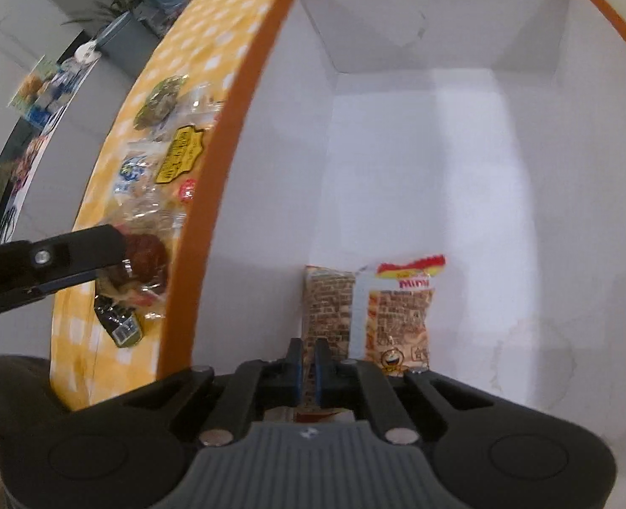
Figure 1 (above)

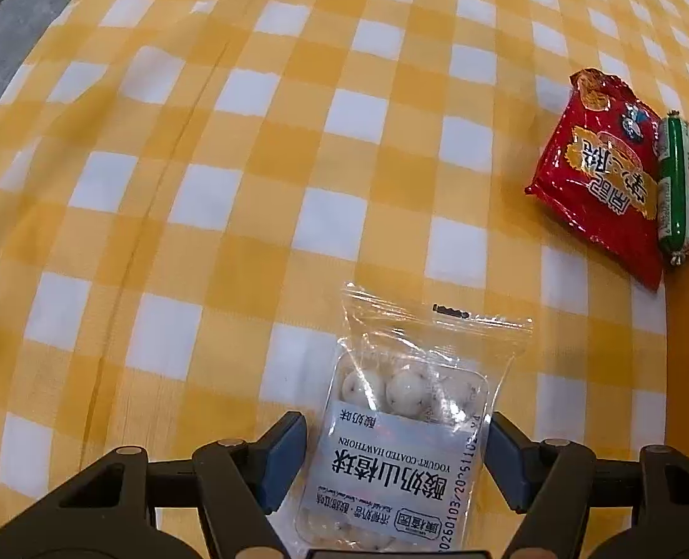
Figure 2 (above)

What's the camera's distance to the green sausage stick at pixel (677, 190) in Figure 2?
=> 187mm
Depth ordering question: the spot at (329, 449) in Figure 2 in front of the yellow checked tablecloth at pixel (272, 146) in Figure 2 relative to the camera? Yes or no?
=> yes
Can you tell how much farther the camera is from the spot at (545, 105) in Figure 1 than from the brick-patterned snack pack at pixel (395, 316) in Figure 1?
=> 28mm
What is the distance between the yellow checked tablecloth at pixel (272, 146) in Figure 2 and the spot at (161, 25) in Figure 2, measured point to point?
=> 119mm
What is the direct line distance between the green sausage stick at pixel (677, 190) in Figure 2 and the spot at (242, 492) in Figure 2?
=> 231mm
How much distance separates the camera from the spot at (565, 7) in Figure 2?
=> 292mm
